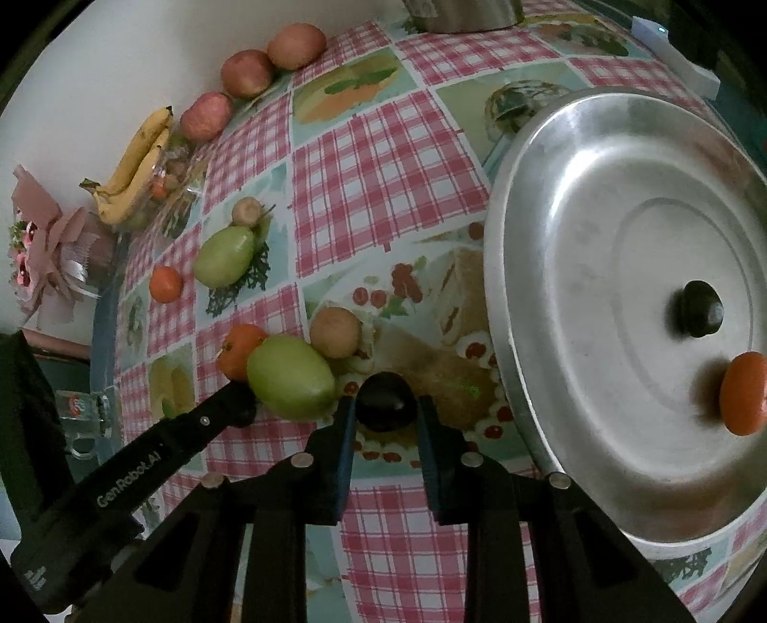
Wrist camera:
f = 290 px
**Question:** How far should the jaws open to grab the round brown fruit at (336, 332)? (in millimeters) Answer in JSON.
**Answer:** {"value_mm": 26}

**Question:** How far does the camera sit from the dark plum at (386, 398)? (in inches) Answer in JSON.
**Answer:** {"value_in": 4.7}

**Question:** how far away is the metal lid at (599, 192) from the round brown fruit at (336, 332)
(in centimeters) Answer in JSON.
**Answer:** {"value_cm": 15.4}

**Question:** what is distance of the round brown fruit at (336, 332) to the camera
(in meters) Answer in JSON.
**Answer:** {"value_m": 0.136}

